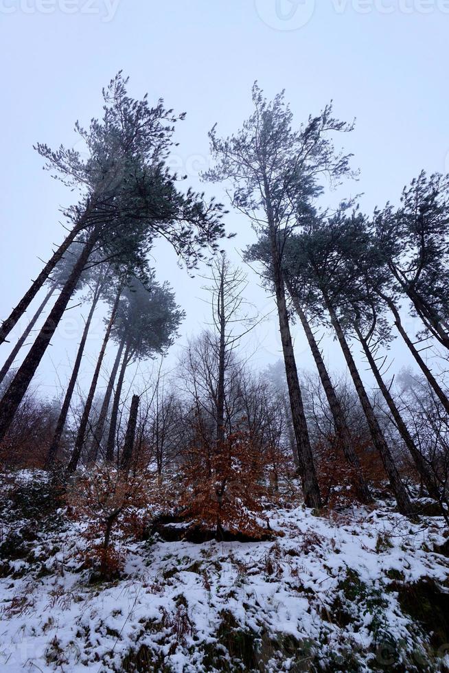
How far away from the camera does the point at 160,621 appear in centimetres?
369

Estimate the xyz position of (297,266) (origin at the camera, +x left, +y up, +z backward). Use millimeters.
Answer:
(-3221, 3100, -11852)

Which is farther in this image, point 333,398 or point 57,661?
point 333,398

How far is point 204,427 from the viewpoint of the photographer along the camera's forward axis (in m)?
9.21

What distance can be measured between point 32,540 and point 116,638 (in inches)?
187

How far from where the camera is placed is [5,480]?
27.8 ft

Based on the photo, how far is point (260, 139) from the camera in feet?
40.2

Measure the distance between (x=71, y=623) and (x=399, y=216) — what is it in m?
15.8

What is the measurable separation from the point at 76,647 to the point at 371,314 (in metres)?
13.0

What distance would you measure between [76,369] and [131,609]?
12.2 meters

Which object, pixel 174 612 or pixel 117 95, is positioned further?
pixel 117 95

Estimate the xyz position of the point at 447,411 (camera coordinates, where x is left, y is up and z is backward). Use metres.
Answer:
(-8.62, -2.91, -10.41)

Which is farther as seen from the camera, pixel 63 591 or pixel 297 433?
pixel 297 433

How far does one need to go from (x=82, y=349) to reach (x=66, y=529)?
957 cm

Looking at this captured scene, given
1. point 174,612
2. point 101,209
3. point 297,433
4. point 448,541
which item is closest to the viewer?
point 174,612

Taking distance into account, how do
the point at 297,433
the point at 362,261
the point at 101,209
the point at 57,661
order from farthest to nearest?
the point at 362,261, the point at 101,209, the point at 297,433, the point at 57,661

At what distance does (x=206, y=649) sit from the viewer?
3.36 m

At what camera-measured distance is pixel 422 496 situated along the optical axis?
7.78m

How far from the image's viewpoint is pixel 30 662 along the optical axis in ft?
10.3

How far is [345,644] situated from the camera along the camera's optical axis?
3.34m

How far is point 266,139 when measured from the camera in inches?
476

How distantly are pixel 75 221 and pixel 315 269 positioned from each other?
30.9 ft

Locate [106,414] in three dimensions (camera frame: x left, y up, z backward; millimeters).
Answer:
(6286, -4136, -14281)
